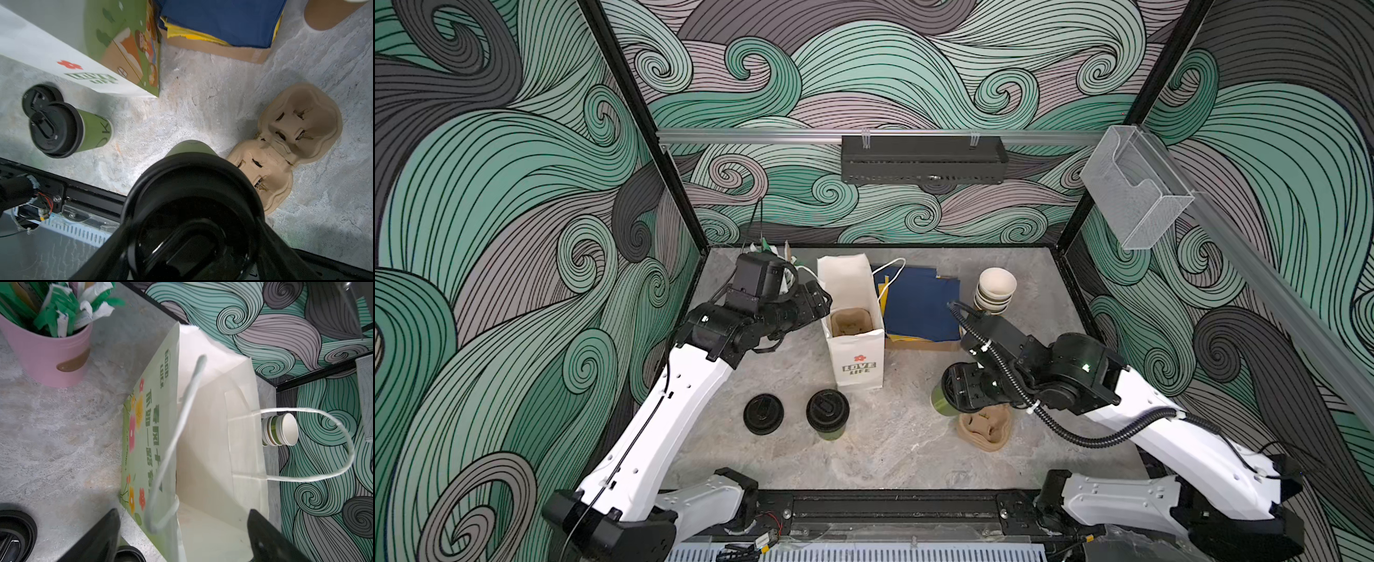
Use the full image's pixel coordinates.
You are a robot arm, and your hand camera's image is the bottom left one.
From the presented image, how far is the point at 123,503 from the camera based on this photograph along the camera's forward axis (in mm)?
308

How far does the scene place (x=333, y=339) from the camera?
574 mm

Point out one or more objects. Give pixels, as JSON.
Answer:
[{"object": "handle", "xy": [181, 427]}]

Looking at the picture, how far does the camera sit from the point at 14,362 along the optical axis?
0.27 meters

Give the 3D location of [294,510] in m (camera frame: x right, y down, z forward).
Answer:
(0.481, 0.367, 0.695)

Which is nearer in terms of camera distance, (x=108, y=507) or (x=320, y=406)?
(x=108, y=507)

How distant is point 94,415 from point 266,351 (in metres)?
0.67

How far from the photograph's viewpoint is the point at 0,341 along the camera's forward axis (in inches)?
10.44

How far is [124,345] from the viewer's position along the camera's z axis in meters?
0.39

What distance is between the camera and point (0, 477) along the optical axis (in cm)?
23.9

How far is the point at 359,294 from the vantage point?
11.54 inches

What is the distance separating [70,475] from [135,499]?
0.16 m

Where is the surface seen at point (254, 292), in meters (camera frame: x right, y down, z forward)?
(0.192, -0.343, 0.456)

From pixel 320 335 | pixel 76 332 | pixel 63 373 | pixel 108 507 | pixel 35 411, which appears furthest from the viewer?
pixel 320 335

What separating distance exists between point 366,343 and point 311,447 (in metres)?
0.39

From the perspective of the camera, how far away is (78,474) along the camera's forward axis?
0.30 metres

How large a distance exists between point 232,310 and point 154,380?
0.47 meters

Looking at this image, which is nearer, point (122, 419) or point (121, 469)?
point (121, 469)
